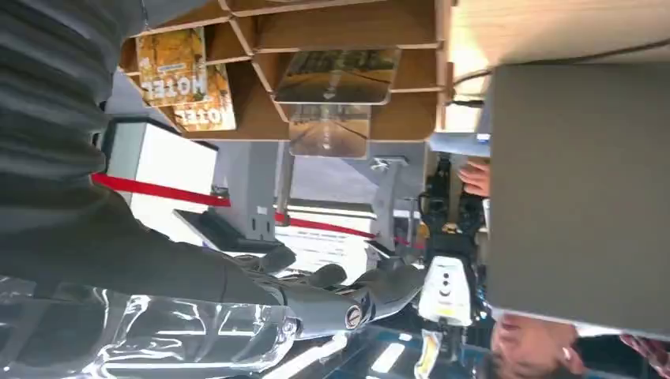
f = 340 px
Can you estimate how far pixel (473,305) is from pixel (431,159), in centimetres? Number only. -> 92.4
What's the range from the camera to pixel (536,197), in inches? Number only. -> 10.8
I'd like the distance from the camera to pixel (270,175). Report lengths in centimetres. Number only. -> 146.7
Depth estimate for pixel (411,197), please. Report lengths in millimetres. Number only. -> 3627
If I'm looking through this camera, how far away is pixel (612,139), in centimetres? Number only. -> 28.6
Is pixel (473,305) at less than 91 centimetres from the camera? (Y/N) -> N
